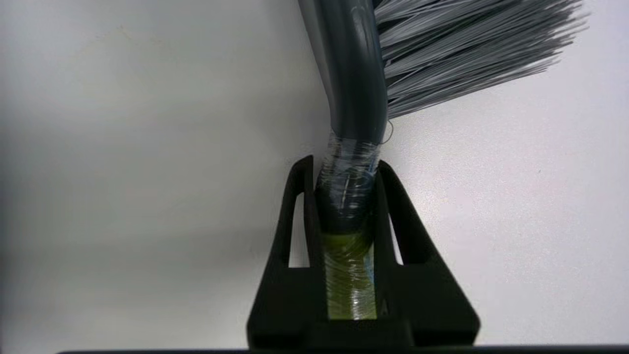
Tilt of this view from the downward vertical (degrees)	10
